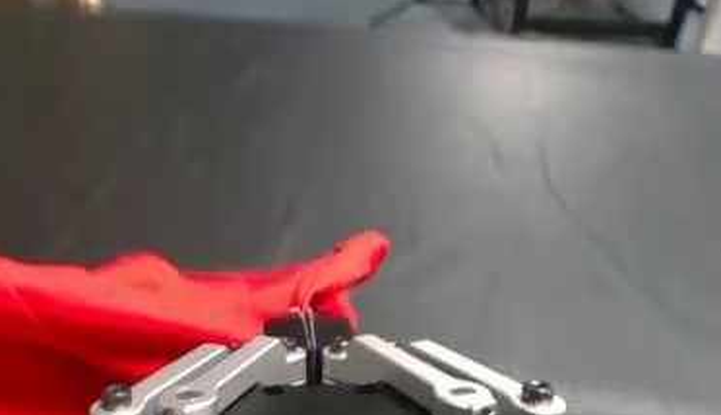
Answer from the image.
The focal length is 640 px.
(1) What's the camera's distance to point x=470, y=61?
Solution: 51.9 cm
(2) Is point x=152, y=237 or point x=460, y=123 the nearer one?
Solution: point x=152, y=237
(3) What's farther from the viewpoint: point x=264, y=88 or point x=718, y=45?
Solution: point x=718, y=45
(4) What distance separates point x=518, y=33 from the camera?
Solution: 225.3 cm
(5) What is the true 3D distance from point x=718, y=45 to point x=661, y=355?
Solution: 147.2 cm
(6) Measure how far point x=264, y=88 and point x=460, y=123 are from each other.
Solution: 14.7 cm
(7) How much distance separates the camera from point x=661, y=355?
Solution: 31.5 cm
